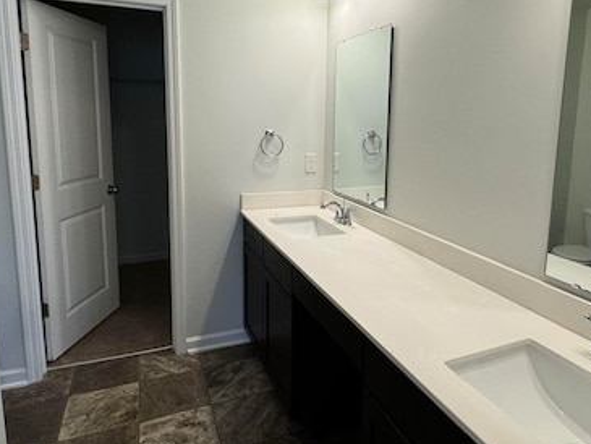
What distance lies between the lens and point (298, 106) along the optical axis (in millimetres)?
2585

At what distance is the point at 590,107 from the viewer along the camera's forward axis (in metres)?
1.13

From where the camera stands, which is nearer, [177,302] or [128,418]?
[128,418]

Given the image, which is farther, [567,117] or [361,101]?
[361,101]

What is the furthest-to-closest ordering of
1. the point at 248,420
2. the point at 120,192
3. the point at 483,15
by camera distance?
the point at 120,192 > the point at 248,420 > the point at 483,15

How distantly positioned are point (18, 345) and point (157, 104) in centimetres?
241

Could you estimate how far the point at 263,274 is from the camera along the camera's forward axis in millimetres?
2285

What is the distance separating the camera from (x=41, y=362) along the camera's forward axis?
97.0 inches

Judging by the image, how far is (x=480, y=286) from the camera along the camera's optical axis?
152 cm

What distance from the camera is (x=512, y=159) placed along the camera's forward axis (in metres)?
1.38

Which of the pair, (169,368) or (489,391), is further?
(169,368)

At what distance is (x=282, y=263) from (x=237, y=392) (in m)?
0.82

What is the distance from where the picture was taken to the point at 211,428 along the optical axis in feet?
6.82

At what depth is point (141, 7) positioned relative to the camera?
2.20 metres

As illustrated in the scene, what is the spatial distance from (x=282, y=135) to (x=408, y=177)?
96cm

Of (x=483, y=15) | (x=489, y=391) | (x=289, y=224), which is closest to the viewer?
(x=489, y=391)

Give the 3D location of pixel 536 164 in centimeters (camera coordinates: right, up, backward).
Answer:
(76, 18, -129)

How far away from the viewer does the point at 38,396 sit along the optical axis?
234cm

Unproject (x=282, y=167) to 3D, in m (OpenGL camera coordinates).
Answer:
(-0.07, 0.35, -2.66)

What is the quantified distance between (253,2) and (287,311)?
1.70 meters

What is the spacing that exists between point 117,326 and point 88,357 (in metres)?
0.36

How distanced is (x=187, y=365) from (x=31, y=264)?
985mm

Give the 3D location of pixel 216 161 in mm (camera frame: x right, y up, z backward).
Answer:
(-452, 364, -2498)
